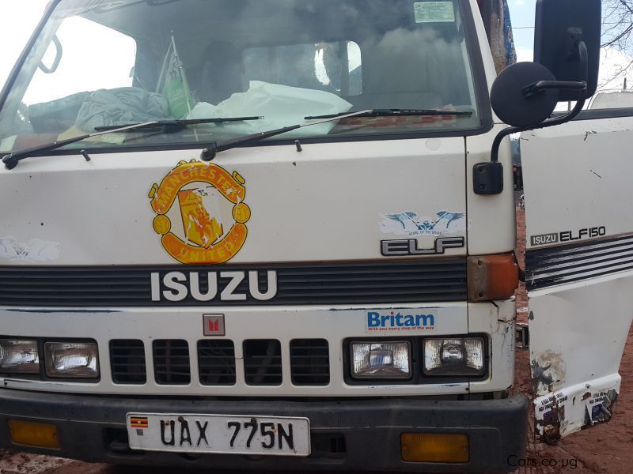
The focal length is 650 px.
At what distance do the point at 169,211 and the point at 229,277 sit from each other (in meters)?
0.36

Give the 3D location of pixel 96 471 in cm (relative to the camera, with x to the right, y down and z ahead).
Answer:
(-120, 128, 353)

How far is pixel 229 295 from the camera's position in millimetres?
2596

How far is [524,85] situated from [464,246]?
631 millimetres

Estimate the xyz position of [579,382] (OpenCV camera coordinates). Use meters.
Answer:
(1.18, 0.65, 2.90)

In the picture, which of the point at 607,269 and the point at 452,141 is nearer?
the point at 452,141

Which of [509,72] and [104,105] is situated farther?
[104,105]

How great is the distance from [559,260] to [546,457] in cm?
136

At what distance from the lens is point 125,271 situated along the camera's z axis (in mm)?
2664

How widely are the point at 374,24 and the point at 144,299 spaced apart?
5.19 ft

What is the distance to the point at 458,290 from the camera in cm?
250

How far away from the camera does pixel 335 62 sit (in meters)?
2.91

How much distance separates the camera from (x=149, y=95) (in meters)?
3.03

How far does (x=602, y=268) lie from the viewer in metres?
2.95

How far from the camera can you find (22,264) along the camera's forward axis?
2758 mm

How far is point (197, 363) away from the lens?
264 centimetres

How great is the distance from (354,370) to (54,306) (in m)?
1.30

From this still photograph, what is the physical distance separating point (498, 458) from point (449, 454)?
0.19 metres

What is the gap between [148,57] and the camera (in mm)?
3199

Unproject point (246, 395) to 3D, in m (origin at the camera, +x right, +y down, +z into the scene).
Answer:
(-0.28, 0.64, 2.63)

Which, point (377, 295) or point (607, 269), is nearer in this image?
point (377, 295)
